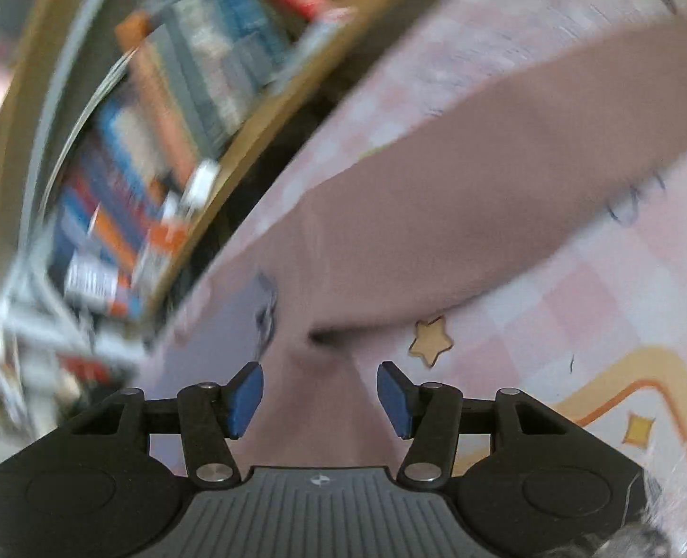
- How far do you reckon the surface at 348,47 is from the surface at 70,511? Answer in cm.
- about 39.1 centimeters
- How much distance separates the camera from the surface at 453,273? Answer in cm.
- about 18.7 centimeters
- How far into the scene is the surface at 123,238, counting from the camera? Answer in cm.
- about 46.8 centimeters
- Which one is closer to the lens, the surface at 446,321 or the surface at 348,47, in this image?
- the surface at 446,321
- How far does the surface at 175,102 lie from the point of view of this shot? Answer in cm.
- about 34.9 centimeters
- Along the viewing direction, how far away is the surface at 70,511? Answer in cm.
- about 3.4 centimeters
